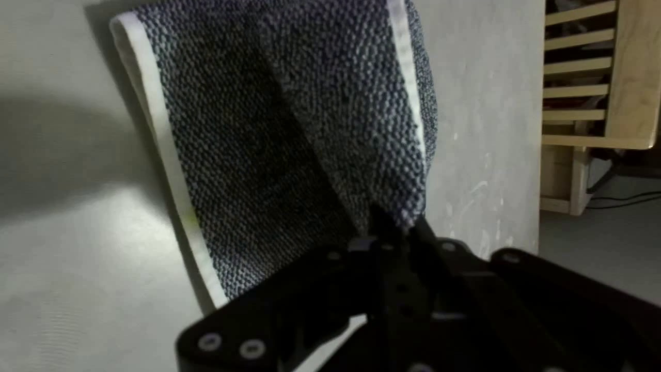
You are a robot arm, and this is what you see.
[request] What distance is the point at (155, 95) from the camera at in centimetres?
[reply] 18.0 centimetres
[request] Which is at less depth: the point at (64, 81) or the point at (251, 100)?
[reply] The point at (64, 81)
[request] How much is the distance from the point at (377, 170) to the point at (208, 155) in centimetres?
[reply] 10.1 centimetres
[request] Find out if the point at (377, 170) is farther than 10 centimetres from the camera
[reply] Yes
